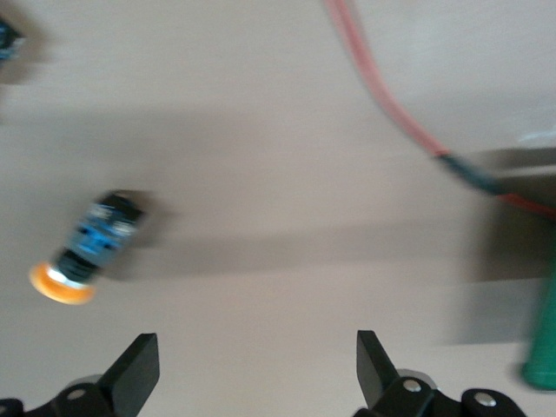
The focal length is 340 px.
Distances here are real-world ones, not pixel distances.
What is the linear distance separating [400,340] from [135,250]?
0.825 ft

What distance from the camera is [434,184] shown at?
0.845 feet

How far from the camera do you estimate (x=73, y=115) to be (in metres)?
0.227

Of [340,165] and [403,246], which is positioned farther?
[403,246]

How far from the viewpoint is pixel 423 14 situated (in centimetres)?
21.3

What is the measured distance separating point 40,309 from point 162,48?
23.8cm

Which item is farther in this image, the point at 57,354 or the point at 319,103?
the point at 57,354

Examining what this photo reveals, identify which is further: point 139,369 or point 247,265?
point 247,265

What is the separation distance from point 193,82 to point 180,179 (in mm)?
69

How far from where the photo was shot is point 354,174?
9.92 inches

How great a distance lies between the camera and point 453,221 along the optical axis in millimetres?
270

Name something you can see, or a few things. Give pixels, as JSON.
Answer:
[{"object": "red wire", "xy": [391, 105]}]

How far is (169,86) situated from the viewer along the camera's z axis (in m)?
0.223

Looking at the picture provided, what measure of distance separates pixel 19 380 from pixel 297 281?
10.88 inches

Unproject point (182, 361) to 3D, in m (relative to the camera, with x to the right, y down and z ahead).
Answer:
(-0.092, 0.140, 0.312)

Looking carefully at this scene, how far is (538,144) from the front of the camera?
0.249 metres

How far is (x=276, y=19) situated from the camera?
8.31 inches

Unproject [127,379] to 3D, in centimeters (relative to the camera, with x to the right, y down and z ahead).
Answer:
(-5.5, 6.0, 11.9)
